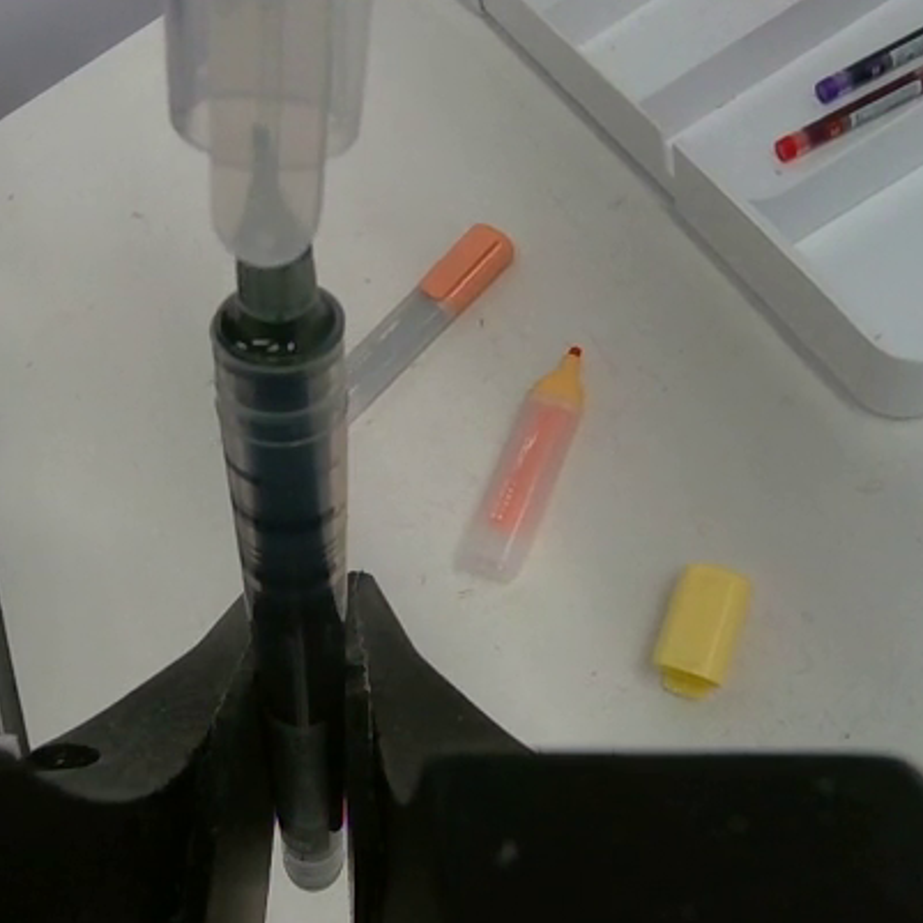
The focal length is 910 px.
Input: Could you tell me the width of the orange marker at <505, 525>?
Output: About 2.3 cm.
Input: How long does the orange marker at <505, 525> measure from end to end?
Output: About 10.1 cm.
Input: please estimate depth for the orange cap at <479, 256>
Output: About 39.7 cm.
Input: i need the depth for the white tray
Output: About 34.5 cm.
Input: Checking: how far is the orange marker at <505, 525> from my camera right now?
Output: About 34.9 cm.
